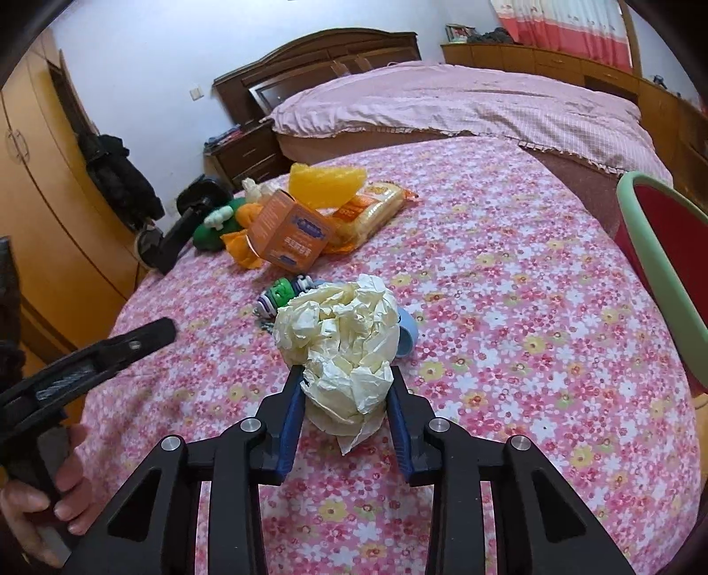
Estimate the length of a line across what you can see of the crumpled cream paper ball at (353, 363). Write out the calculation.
Physical size ≈ 6.7 cm
Endpoints: (320, 286), (380, 425)
Size in the image = √((380 - 320)² + (425 - 286)²) = 151 px
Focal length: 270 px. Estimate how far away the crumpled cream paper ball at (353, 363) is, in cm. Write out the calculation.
Distance = focal length · physical size / size in the image = 270 · 6.7 / 151 = 12.0 cm
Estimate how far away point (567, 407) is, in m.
0.094
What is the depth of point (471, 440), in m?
0.068
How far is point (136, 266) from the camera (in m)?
0.964
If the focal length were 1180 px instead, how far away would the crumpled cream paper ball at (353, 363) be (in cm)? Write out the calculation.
Distance = focal length · physical size / size in the image = 1180 · 6.7 / 151 = 52.4 cm
